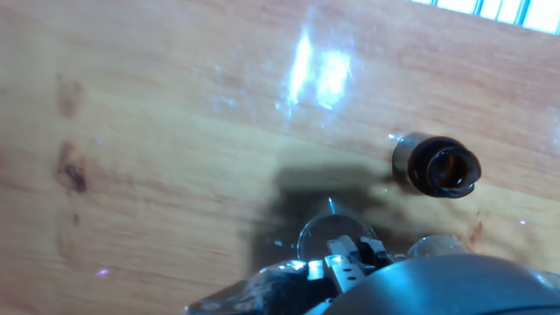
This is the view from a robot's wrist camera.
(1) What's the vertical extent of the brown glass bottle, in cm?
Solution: 10.1 cm
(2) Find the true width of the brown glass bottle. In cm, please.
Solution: 5.3 cm
